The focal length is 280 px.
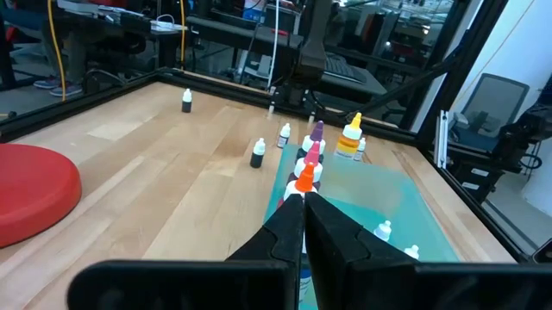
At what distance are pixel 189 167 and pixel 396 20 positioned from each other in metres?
3.083

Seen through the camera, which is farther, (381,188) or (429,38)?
(429,38)

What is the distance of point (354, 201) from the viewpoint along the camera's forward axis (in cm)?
42.9

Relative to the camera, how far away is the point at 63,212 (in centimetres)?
27.2

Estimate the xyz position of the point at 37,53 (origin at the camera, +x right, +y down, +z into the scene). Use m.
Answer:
(-2.559, -1.109, 2.934)

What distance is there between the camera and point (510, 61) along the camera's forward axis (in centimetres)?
206.1

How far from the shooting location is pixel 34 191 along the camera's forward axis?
26.3cm

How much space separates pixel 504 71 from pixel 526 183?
34.25 inches

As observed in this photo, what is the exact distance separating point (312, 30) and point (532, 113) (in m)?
0.608

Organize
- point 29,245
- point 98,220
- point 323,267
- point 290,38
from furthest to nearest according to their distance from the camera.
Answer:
point 290,38 → point 98,220 → point 29,245 → point 323,267

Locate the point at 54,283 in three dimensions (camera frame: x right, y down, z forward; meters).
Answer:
(-0.178, 0.100, 0.219)

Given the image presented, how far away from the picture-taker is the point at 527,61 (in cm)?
203.4

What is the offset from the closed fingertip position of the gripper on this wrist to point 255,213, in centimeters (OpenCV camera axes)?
(-3.9, 5.2, 25.2)

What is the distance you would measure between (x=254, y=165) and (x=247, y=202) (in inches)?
3.85

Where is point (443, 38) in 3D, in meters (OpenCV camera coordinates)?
(1.508, -1.094, 2.522)

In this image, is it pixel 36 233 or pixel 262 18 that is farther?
pixel 262 18

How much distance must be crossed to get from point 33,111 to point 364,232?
544mm

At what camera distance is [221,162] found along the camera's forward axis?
45.3 centimetres

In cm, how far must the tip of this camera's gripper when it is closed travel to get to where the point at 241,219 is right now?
24.6

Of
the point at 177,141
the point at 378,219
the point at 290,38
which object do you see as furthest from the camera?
the point at 290,38

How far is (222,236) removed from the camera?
1.016ft

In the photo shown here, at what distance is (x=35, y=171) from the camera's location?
286 millimetres

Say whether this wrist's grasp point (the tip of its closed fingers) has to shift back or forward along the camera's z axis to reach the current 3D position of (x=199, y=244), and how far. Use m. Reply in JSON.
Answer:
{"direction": "forward", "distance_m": 0.182}

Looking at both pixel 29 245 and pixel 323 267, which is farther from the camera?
pixel 29 245

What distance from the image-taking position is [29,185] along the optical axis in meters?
0.268

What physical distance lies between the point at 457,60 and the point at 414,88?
10.8 cm

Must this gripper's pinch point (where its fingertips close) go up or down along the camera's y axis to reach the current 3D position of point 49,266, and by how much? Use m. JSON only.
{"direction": "down", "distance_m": 0.072}
